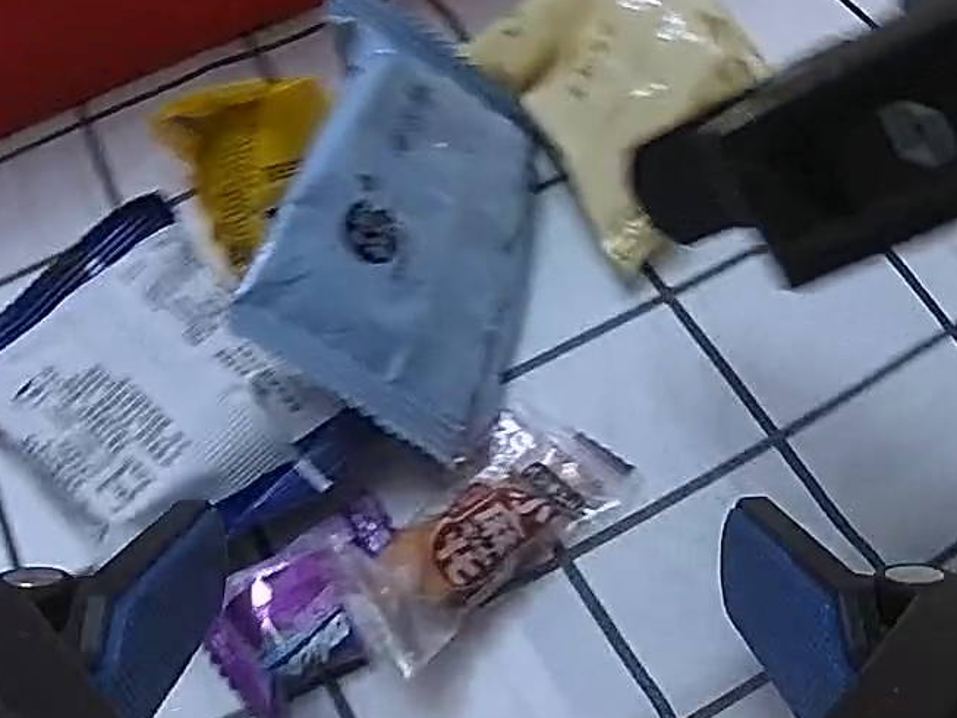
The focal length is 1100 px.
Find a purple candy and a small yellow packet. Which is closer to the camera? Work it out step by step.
Purple candy: at (279, 633), depth ≈ 17.9 cm
Small yellow packet: at (620, 44), depth ≈ 22.0 cm
Compare the depths: 17.9 < 22.0
Answer: purple candy
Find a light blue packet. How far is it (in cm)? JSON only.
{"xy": [384, 282], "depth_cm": 19.0}
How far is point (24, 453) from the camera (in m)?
0.195
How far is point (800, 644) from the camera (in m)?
0.109
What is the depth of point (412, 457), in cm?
20.3
